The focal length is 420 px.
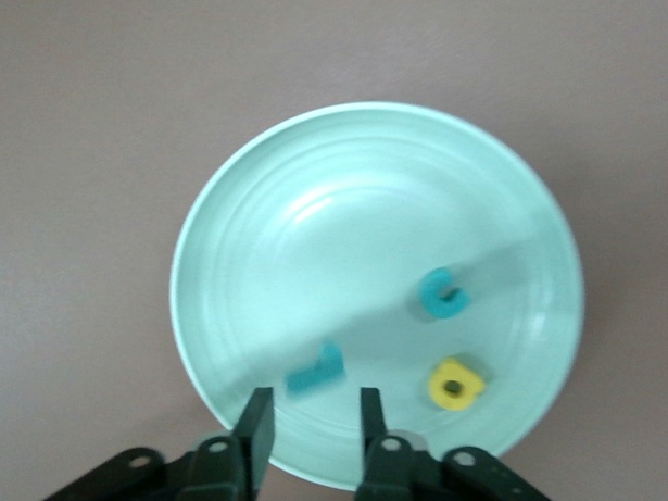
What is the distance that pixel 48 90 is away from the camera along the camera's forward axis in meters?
0.223

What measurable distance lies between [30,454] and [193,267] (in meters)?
0.176

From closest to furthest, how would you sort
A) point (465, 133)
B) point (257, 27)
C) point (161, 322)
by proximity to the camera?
point (465, 133), point (257, 27), point (161, 322)

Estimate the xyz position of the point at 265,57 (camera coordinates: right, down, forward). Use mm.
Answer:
(-34, -96, 210)

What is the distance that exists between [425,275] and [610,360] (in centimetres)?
11.2

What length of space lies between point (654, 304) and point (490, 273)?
0.294ft

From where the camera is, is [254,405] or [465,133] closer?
[254,405]

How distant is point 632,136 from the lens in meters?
0.201

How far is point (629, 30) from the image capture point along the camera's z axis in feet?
0.633

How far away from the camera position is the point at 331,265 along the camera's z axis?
0.722 ft

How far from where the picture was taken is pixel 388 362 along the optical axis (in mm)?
227

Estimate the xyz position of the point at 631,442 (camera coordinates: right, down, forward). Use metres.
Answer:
(0.166, 0.107, 0.228)

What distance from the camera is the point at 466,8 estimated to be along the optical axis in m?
0.198

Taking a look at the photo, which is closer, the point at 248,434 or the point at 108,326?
the point at 248,434

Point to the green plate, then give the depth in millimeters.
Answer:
(317,227), 217 millimeters

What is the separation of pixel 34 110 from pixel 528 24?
0.838 feet

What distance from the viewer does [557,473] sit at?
0.773ft

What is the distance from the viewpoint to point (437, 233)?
211mm
